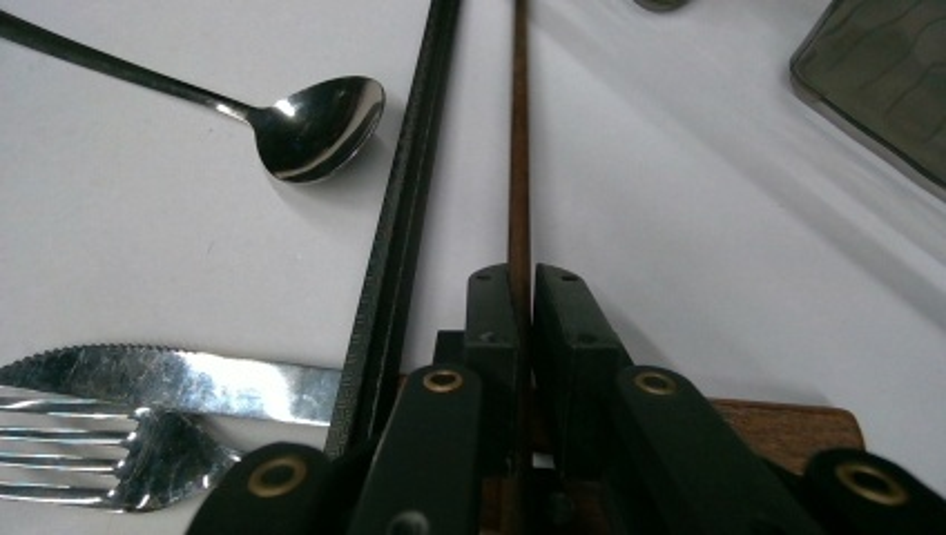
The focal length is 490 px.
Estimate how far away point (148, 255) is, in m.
0.14
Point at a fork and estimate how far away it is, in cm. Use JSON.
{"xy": [175, 462], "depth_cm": 10.9}
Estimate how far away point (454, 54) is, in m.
0.15
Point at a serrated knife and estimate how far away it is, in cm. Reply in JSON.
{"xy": [188, 382], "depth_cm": 11.7}
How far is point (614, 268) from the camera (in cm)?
12.5
